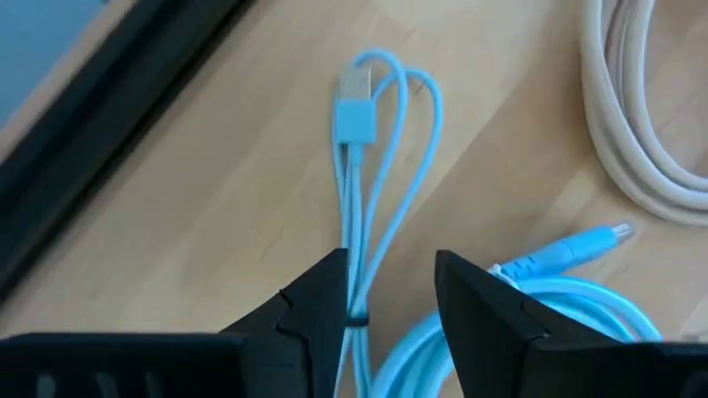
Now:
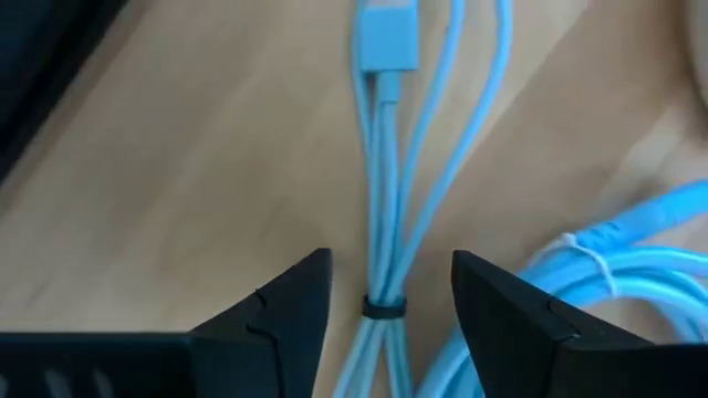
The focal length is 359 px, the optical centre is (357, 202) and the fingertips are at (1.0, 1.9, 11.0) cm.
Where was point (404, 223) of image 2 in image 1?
[367, 250]
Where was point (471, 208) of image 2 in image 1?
[419, 242]
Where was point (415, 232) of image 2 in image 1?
[375, 257]
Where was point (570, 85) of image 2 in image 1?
[498, 154]
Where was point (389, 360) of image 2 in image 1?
[355, 363]
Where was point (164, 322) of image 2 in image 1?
[183, 325]
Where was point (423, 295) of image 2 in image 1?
[379, 308]
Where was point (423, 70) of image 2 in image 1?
[380, 142]
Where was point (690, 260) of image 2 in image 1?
[590, 287]
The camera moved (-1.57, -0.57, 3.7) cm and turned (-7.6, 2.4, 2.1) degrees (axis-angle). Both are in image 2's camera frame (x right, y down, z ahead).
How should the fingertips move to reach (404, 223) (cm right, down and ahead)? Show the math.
Same point in image 1: (367, 250)
Lens distortion: small
Corrected for the turn = (367, 250) rotated by (7.6, -2.4, -2.1) degrees = (353, 202)
Disparity in x = 353 − 404 = -51 px
Pixels from centre = 353 − 357 = -4 px
Depth = (focal length × move right − pixels from centre × move ahead) / disparity = (359 × (-1.57) − (-4) × 3.7) / (-51) = (-563.63 − (-14.8)) / (-51) = -548.83 / (-51) = 10.8 cm
Right of the camera = (x − centre x) × depth / focal length = (404 − 357) × 10.8 / 359 = 1.4 cm
Down from the camera = (y − centre y) × depth / focal length = (223 − 202) × 10.8 / 359 = 0.6 cm
From the fingertips = (right, down, depth) − fingertips = (1.4, 0.6, 10.8) − (1.0, 1.9, 11.0) = (0.4, -1.3, -0.2) cm
Between the fingers? maybe
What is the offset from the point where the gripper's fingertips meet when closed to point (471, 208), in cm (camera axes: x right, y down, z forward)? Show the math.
Same point in image 1: (419, 242)
Lens distortion: small
Corrected for the turn = (419, 242) rotated by (7.6, -2.4, -2.1) degrees = (404, 192)
Disparity in x = 404 − 471 = -67 px
Pixels from centre = 404 − 357 = 47 px
Depth = (focal length × move right − pixels from centre × move ahead) / disparity = (359 × (-1.57) − 47 × 3.7) / (-67) = (-563.63 − 173.9) / (-67) = -737.53 / (-67) = 11.0 cm
Right of the camera = (x − centre x) × depth / focal length = (471 − 357) × 11.0 / 359 = 3.5 cm
Down from the camera = (y − centre y) × depth / focal length = (208 − 202) × 11.0 / 359 = 0.2 cm
From the fingertips = (right, down, depth) − fingertips = (3.5, 0.2, 11.0) − (1.0, 1.9, 11.0) = (2.5, -1.7, 0.0) cm
Between the fingers? maybe
